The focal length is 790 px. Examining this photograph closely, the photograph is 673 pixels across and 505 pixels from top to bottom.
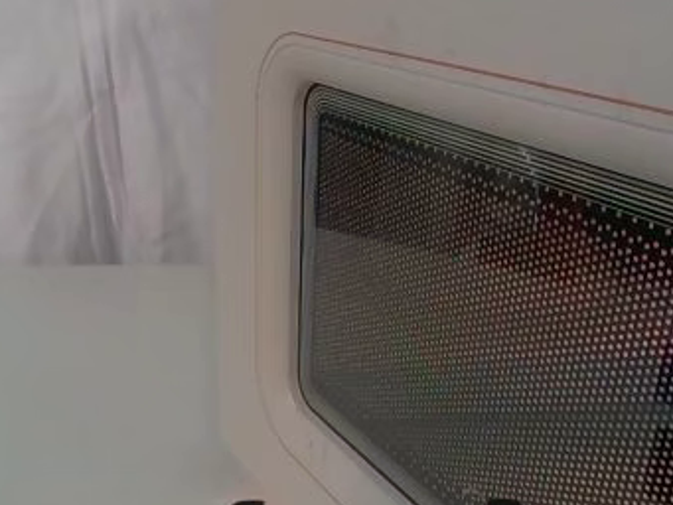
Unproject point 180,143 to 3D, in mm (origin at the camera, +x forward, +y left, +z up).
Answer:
(670, 133, 94)

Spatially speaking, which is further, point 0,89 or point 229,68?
point 0,89

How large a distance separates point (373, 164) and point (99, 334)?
1.118ft

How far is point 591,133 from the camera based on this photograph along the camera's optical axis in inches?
6.52

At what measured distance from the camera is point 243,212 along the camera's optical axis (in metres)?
0.311

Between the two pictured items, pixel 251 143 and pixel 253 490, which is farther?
pixel 253 490

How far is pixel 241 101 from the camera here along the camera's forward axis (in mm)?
294

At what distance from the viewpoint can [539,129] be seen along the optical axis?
17.8 centimetres

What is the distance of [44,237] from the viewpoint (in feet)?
2.256

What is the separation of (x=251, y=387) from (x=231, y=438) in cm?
4.2

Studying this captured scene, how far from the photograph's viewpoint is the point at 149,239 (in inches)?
27.46

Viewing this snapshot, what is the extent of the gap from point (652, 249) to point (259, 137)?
0.532 ft

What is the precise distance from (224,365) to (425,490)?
13.3cm

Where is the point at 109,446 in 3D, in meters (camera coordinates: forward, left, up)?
(0.410, 0.120, -0.103)

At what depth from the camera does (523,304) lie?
0.665 ft

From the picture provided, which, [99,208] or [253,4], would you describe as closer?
[253,4]

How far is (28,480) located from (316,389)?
177 mm

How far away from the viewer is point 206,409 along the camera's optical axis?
446 millimetres

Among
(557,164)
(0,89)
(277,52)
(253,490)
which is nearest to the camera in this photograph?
(557,164)

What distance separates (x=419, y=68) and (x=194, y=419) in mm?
287

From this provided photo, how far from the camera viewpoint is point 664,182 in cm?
15.6

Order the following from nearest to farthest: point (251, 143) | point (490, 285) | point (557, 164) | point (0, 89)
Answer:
point (557, 164)
point (490, 285)
point (251, 143)
point (0, 89)

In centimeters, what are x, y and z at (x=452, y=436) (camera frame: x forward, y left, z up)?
(23.7, -3.5, -5.6)
